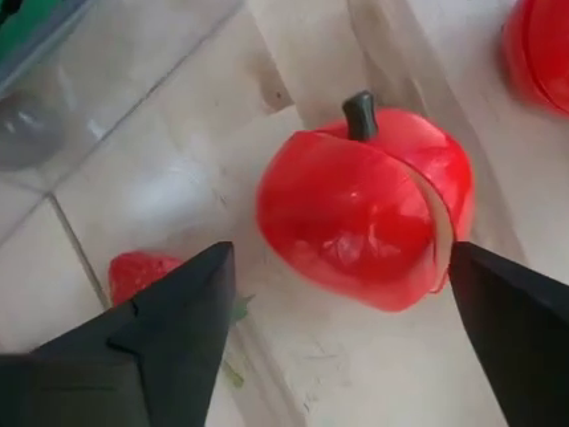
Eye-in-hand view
Next target the red apple at (x=362, y=216): what gripper-frame move gets the fingertips there in mm? Tell me briefly.
Answer: It needs 1 millimetre to the right, 13 millimetres up and 1 millimetre back.
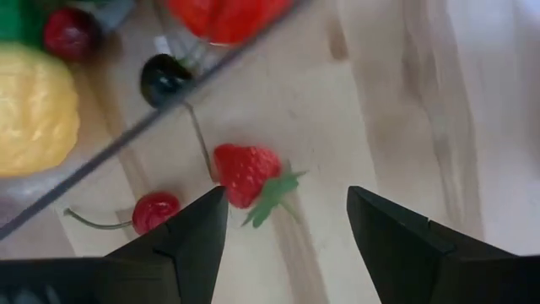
Next target the strawberry: what gripper-frame move gets the fingertips there in mm? Tell me briefly.
Answer: It needs 21 millimetres to the left, 2 millimetres up and 18 millimetres forward.
